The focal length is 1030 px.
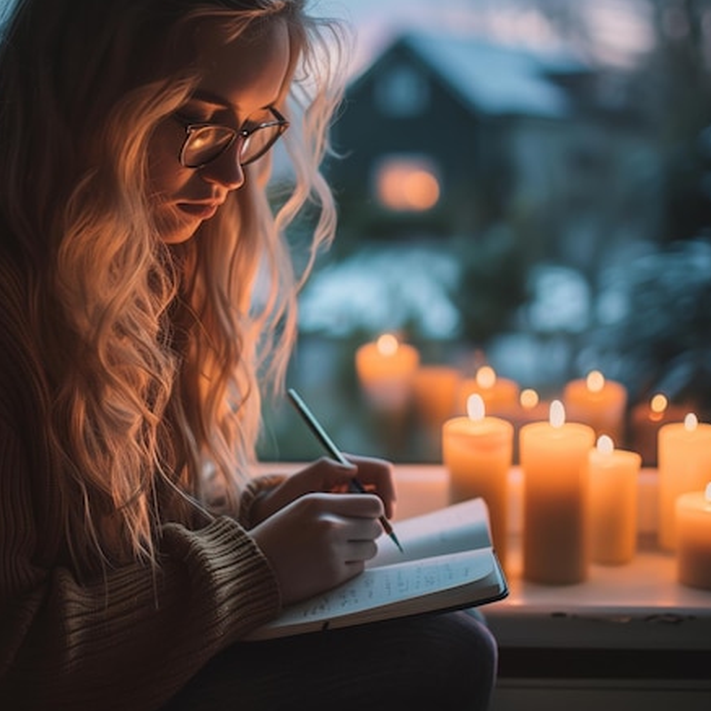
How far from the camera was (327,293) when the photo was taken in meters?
1.43

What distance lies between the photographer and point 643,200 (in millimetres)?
1372

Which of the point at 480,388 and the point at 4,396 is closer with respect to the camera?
the point at 4,396

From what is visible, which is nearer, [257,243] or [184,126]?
[184,126]

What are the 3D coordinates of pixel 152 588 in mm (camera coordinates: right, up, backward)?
(-172, -196, -878)

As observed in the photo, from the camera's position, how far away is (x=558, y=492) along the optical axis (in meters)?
1.20

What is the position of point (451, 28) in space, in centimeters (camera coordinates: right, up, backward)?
(13, 43, -133)

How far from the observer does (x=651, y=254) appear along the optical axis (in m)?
1.39

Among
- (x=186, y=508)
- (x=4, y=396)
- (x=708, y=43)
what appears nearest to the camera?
(x=4, y=396)

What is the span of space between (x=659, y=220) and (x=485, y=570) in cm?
66

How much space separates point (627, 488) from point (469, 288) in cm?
34

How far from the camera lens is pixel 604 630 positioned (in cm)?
118

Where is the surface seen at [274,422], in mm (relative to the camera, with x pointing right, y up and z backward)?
(-114, -93, -1437)

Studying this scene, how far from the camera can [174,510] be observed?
1.04m

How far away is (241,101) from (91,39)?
14cm

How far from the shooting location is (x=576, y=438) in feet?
3.95

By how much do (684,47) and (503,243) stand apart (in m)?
0.34

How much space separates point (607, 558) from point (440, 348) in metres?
0.36

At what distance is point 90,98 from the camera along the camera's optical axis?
87cm

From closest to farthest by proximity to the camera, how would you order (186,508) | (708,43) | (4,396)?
(4,396) → (186,508) → (708,43)

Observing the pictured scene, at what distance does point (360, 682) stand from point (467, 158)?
734 millimetres

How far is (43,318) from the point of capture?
87 cm

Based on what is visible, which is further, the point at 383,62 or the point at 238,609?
the point at 383,62
